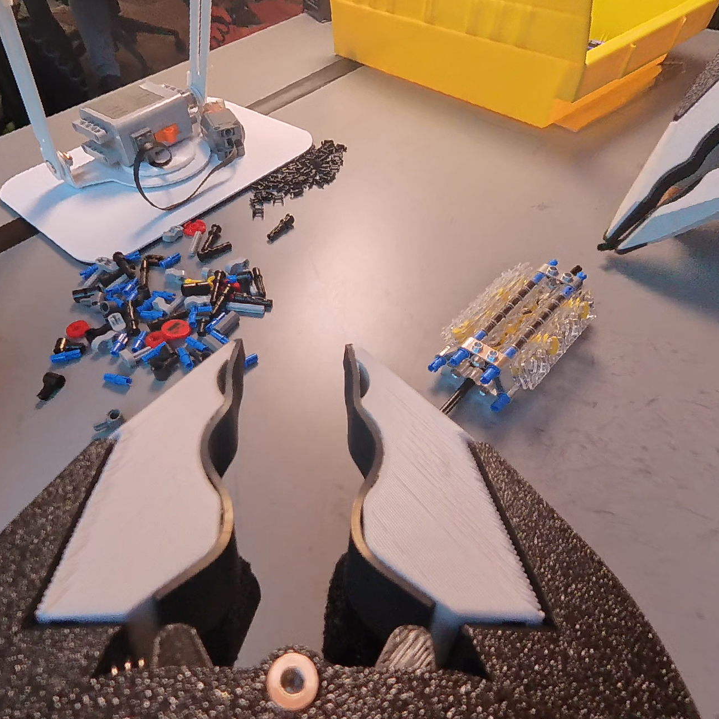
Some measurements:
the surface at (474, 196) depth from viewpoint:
354 mm
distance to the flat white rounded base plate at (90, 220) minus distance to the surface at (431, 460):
224 mm
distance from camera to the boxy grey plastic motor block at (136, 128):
335 mm
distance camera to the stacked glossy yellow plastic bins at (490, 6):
387 mm
